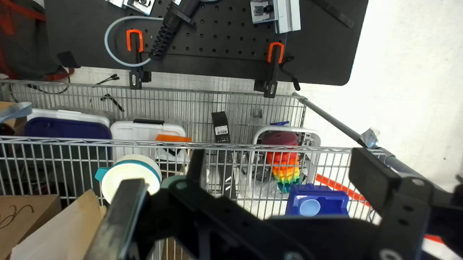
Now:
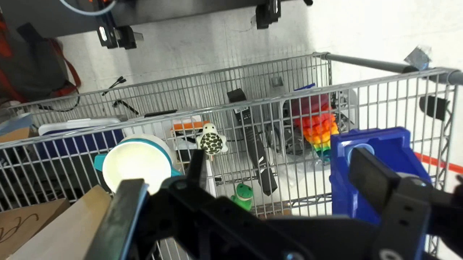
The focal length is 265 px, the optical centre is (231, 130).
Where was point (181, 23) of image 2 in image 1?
hidden
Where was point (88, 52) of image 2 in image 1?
hidden
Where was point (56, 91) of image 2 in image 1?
[49, 76]
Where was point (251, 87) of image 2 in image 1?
[234, 112]
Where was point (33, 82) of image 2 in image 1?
[28, 63]
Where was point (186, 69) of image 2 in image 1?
[178, 81]
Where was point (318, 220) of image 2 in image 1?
on the gripper
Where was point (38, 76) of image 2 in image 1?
[35, 59]
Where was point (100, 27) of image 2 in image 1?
[133, 75]
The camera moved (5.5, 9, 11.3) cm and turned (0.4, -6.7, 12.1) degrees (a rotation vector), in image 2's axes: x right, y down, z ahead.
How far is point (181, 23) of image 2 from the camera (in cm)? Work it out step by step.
Same point in image 1: hidden, so can't triangulate
Estimated depth: about 112.4 cm
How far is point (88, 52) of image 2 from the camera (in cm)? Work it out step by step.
Same point in image 1: hidden, so can't triangulate
Estimated depth: about 114.2 cm
